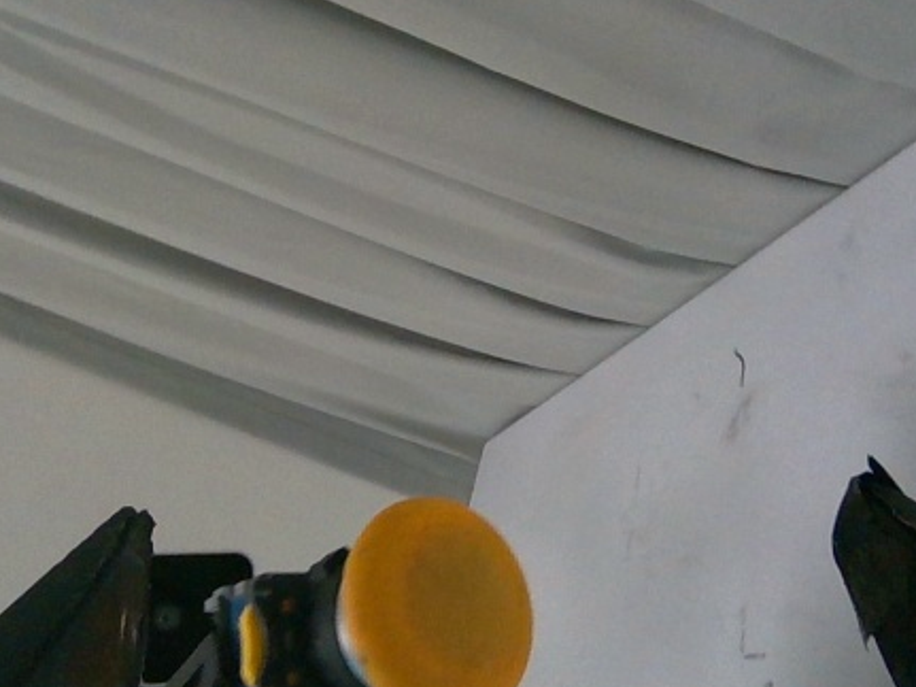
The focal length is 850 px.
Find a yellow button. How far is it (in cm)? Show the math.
Position in the image: (436, 609)
Edge pixels: (367, 681), (504, 544)
Size in the image = √((504 - 367)² + (681 - 544)²) = 194 px
Physical size ≈ 3.5 cm
Depth = focal length × physical size / size in the image = 850 × 3.5 / 194 = 15.3 cm
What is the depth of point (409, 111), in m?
0.499
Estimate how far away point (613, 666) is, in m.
0.573
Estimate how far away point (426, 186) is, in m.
0.578
